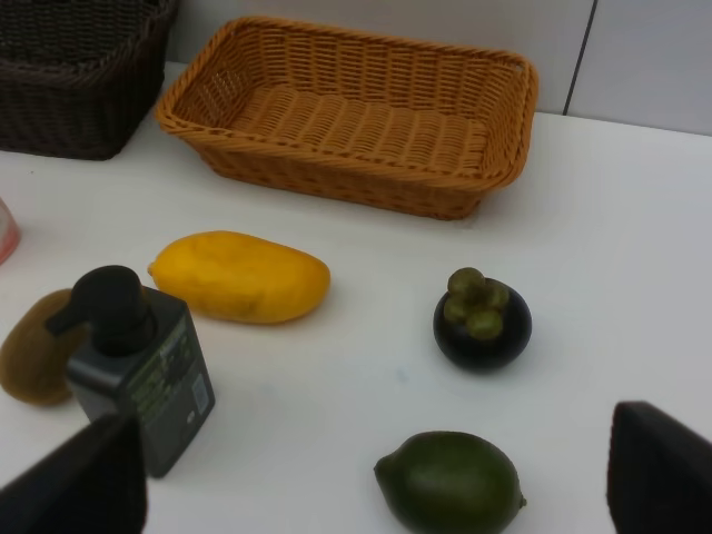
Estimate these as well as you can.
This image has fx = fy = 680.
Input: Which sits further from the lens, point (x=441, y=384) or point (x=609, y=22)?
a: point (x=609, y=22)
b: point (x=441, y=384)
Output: a
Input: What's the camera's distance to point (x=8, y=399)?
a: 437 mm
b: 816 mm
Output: a
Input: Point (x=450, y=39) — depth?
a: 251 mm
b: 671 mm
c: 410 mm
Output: b
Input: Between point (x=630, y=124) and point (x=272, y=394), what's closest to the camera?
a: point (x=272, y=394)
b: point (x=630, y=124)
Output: a
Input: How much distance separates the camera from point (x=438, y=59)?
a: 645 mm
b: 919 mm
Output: a
